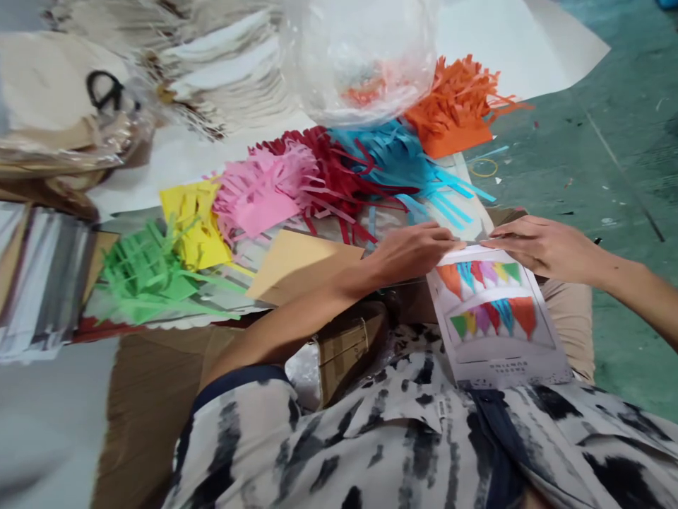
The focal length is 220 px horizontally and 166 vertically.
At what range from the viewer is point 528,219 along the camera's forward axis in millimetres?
239

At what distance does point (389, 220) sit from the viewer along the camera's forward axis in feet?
1.27

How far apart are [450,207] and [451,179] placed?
6.4 centimetres

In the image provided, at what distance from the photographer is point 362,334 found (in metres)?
0.67

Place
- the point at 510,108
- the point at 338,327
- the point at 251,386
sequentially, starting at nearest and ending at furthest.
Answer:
the point at 251,386, the point at 510,108, the point at 338,327

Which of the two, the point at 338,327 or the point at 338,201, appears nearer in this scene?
the point at 338,201

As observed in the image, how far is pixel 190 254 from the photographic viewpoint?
0.53 meters

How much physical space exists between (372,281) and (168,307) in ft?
1.38

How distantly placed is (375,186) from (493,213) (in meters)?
0.63

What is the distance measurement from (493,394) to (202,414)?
298 mm

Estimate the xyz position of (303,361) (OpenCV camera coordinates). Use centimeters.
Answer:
(-11.8, 50.4, 86.0)

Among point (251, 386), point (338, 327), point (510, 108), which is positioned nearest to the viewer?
point (251, 386)

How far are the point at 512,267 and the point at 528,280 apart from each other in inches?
1.25

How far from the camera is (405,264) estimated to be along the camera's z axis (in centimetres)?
26.2

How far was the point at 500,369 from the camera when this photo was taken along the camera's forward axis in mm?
247

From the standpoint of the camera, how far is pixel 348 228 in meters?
0.41

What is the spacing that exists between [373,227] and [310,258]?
132mm

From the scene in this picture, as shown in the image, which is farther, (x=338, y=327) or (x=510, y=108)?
(x=338, y=327)

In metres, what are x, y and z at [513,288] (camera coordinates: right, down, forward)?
(0.236, 0.063, 0.252)

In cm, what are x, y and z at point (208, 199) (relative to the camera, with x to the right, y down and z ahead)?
(-23.6, -13.8, 51.2)

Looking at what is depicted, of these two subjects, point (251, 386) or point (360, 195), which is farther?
point (360, 195)

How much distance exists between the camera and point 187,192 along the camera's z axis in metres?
0.56

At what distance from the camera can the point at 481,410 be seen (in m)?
0.20
